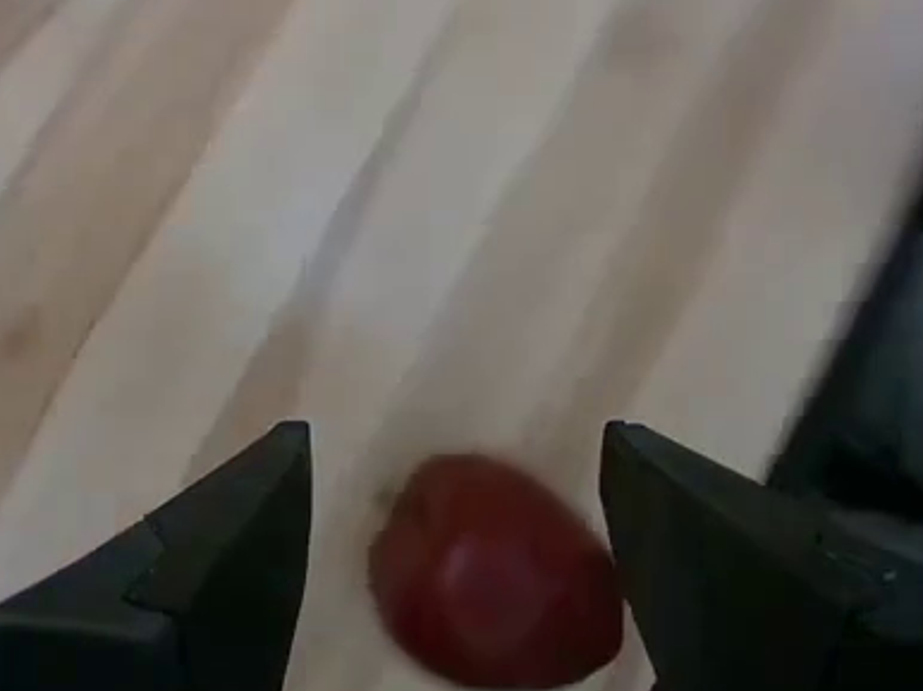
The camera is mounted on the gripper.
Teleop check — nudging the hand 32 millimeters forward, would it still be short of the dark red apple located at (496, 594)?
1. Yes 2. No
1
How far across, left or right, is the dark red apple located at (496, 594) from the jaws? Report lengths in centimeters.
Right: 1.8 centimeters.
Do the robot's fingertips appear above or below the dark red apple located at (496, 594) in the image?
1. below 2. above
2
